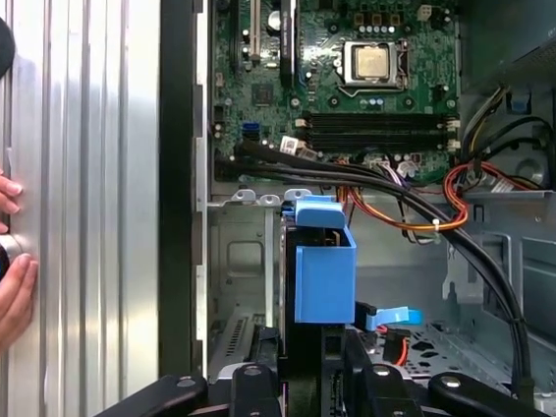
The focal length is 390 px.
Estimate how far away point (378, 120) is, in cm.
38.3
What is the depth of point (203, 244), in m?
0.232
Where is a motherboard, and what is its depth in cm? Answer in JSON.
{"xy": [334, 49], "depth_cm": 38.7}
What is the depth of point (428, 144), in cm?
38.3
